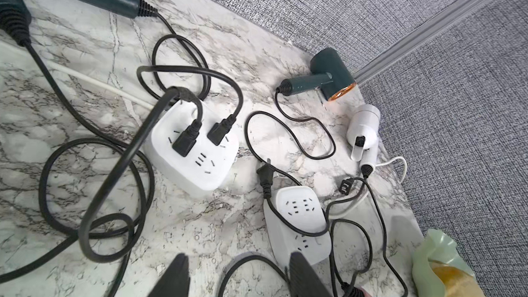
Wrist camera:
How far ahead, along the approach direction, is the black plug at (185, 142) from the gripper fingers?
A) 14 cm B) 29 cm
A
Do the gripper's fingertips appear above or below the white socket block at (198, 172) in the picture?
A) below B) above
A
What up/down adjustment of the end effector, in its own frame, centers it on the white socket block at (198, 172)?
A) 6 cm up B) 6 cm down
B
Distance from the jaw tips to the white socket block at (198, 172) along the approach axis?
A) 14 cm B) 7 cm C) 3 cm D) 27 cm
A
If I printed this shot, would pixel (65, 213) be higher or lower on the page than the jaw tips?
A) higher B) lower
A
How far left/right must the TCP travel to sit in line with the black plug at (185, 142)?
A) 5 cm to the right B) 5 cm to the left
B
